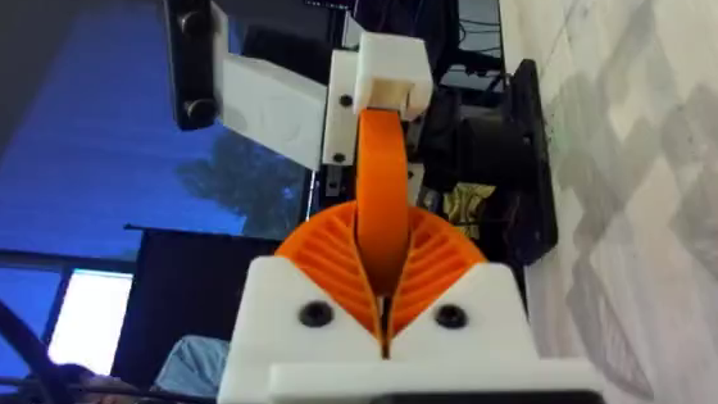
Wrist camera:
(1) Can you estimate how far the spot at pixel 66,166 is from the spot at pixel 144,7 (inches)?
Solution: Roughly 38.5 in.
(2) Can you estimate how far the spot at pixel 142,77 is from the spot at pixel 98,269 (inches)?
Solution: Roughly 39.9 in.
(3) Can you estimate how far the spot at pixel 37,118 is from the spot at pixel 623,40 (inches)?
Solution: Roughly 109.1 in.
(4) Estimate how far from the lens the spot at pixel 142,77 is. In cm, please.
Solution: That's 249.7 cm.
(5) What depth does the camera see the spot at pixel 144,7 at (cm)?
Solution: 260.6 cm or so.
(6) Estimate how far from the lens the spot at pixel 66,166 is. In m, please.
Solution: I'd estimate 2.350 m.
